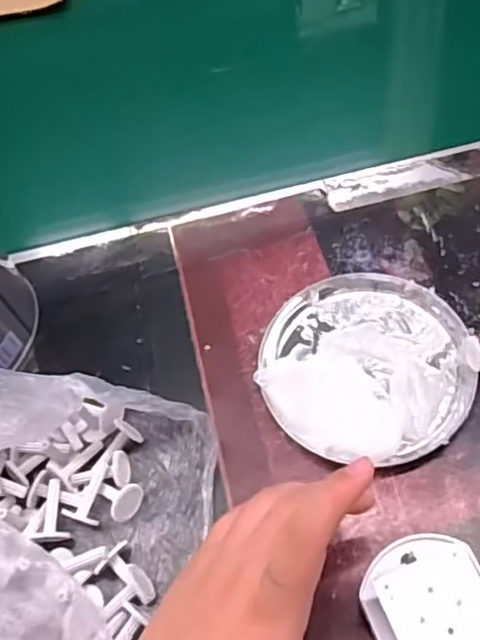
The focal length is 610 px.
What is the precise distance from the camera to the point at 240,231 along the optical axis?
45.3 cm

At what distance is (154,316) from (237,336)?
0.062m

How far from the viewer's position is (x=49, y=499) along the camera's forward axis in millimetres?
351

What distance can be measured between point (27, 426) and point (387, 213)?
0.928ft

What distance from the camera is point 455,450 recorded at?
13.39 inches

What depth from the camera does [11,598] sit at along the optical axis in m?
0.313

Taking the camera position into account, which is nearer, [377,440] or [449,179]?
[377,440]

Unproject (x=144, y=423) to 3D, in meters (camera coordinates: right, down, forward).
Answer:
(-0.057, 0.063, 0.379)

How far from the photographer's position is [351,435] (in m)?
0.345

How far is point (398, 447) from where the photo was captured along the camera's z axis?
1.117ft

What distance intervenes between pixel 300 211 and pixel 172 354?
0.485 ft

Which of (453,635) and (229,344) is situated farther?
(229,344)

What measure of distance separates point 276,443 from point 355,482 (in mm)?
126

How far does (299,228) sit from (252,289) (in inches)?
2.51

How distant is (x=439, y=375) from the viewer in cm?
36.5

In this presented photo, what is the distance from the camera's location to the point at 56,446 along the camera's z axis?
364mm

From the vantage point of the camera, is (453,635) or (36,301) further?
(36,301)

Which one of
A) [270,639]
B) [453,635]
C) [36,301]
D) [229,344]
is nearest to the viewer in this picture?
[270,639]

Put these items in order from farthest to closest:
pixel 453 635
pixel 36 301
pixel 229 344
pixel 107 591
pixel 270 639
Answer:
pixel 36 301 → pixel 229 344 → pixel 107 591 → pixel 453 635 → pixel 270 639

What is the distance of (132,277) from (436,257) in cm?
21.8

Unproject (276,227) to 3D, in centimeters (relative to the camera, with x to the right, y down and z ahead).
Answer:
(2.8, -7.0, 45.1)

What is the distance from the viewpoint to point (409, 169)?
1.520ft

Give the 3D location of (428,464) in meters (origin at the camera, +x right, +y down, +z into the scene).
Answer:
(0.107, 0.081, 0.339)
